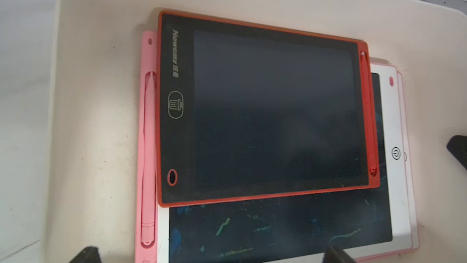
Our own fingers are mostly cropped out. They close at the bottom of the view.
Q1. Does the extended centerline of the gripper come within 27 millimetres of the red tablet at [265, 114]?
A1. No

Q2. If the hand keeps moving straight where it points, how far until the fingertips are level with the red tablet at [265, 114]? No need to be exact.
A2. 13 centimetres

